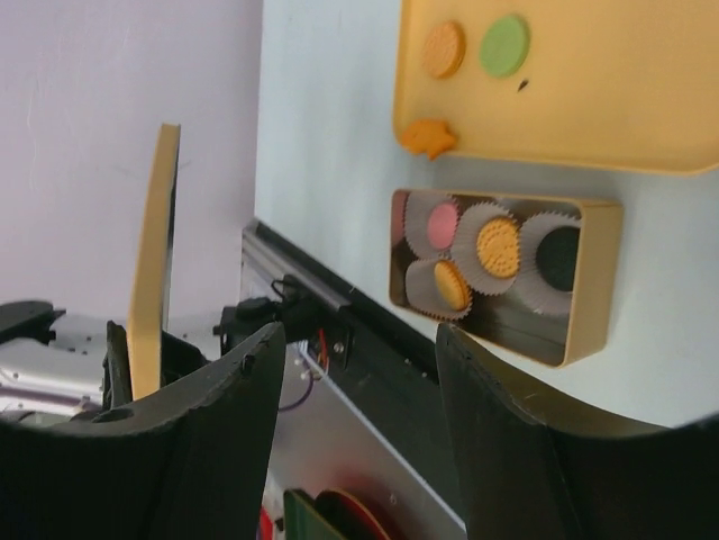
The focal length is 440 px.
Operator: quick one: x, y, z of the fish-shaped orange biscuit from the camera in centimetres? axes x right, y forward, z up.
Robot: (5.9, 40.5, 12.5)
